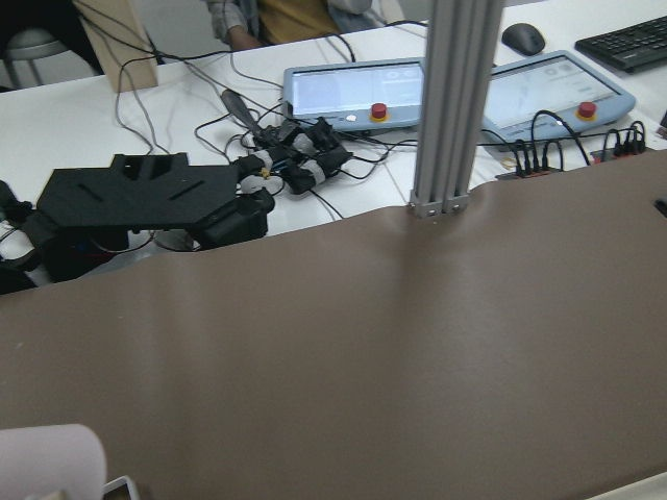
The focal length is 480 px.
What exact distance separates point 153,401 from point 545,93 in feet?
2.698

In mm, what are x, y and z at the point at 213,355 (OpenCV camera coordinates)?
(-125, 106, 502)

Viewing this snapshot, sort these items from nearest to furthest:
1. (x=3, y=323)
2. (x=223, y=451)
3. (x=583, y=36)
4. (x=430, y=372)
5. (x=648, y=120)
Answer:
(x=223, y=451) → (x=430, y=372) → (x=3, y=323) → (x=648, y=120) → (x=583, y=36)

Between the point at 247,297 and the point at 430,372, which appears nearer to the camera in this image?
the point at 430,372

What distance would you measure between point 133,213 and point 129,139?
0.354 meters

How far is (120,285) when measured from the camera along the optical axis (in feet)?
1.835

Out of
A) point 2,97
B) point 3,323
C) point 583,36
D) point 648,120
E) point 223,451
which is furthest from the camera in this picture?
point 583,36

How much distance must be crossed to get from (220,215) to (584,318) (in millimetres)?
430

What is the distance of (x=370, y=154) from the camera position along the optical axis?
0.809m

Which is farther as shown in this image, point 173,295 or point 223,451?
point 173,295

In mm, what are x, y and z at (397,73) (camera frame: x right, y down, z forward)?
(123, -348, 940)

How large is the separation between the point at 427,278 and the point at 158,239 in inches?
13.78

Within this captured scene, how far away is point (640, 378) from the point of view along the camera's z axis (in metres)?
0.474

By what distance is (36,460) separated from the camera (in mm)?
438

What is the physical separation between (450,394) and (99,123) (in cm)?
80.1

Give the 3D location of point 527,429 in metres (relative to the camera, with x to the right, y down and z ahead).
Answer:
(0.179, 0.163, 0.447)

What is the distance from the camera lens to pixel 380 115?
834 mm

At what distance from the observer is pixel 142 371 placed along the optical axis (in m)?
0.493

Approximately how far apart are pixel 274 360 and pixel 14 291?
335mm

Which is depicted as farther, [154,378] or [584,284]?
[584,284]

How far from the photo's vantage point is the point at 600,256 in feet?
1.855

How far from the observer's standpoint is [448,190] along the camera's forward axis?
0.593 m

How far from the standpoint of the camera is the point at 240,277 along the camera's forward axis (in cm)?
56.1
